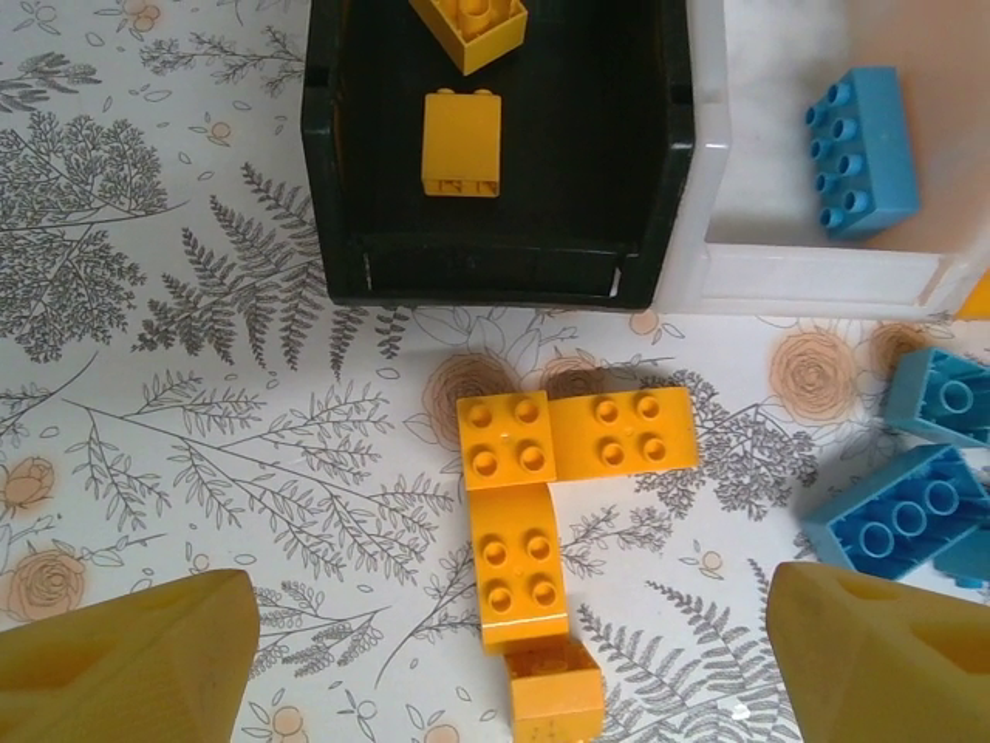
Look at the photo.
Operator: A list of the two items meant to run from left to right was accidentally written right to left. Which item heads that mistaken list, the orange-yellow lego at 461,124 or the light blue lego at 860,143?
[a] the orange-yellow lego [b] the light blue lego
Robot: [b] the light blue lego
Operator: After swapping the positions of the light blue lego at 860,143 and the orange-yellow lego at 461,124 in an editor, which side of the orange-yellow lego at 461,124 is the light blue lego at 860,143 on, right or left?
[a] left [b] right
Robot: [a] left
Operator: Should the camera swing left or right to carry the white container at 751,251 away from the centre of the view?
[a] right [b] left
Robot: [b] left
